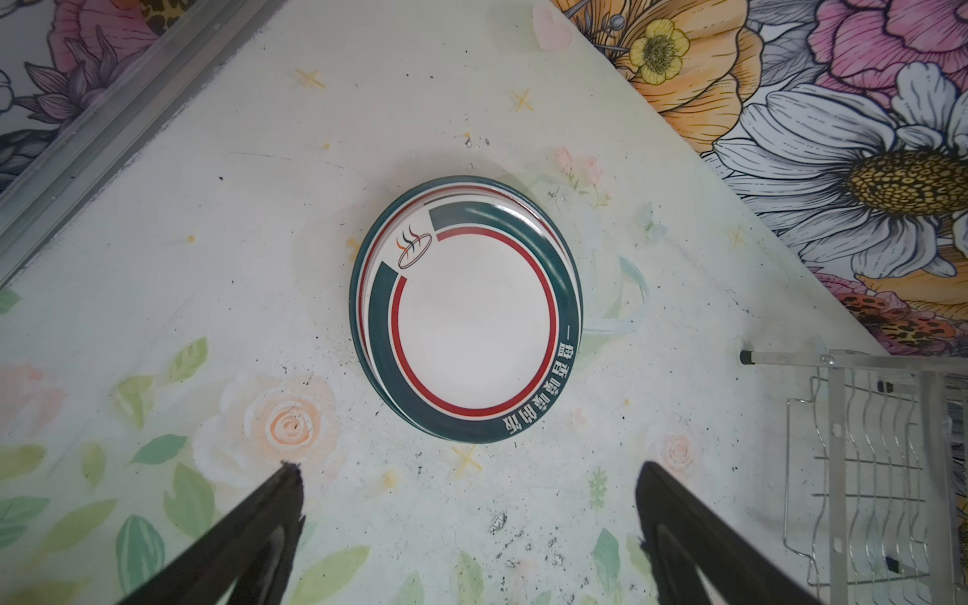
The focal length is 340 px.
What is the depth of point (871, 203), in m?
0.39
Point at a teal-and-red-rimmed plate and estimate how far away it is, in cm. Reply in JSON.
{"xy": [465, 291], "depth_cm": 29.5}
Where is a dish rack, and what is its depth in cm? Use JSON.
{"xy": [875, 502], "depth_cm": 48.1}
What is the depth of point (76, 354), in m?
0.21
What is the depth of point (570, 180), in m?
0.36
